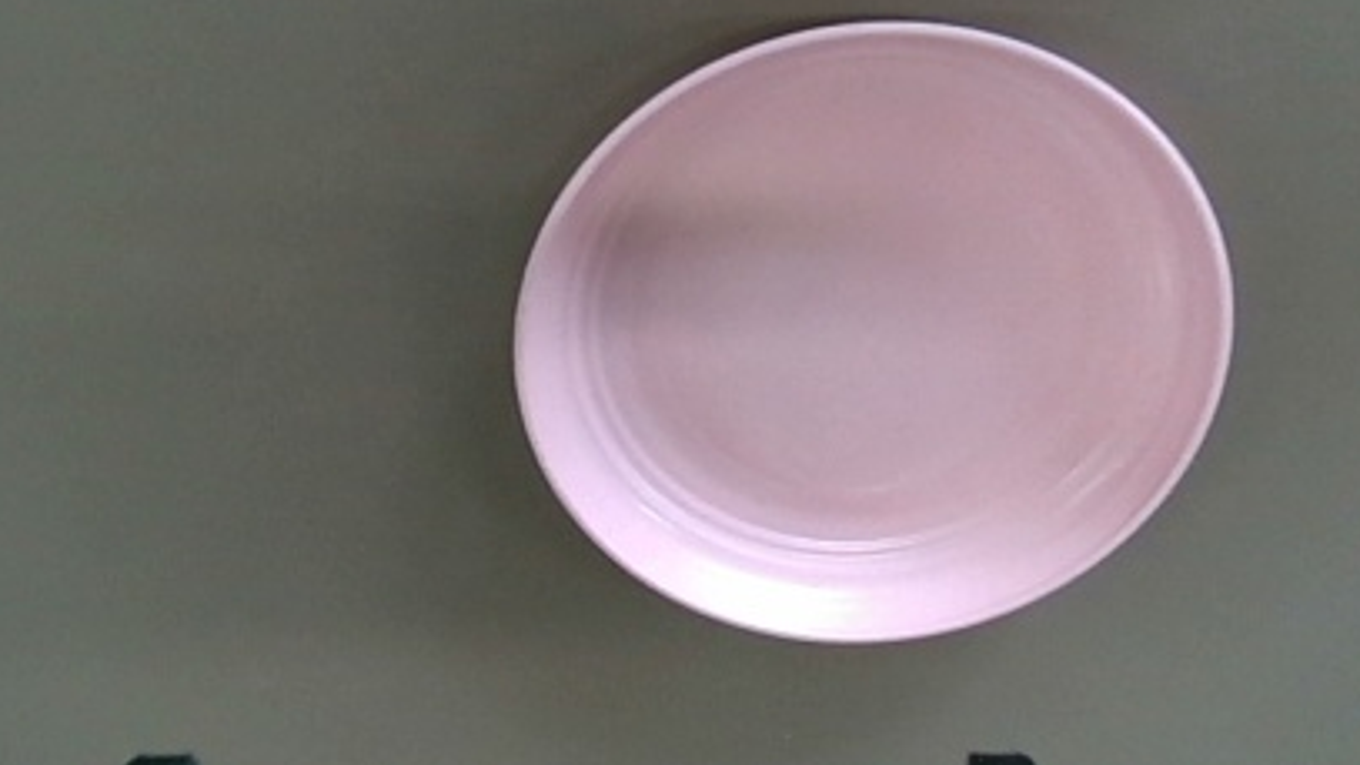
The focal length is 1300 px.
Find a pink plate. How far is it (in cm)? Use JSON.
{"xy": [877, 305], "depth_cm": 37.6}
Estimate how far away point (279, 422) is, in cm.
40.0
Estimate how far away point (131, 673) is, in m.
0.448
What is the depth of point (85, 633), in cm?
44.0
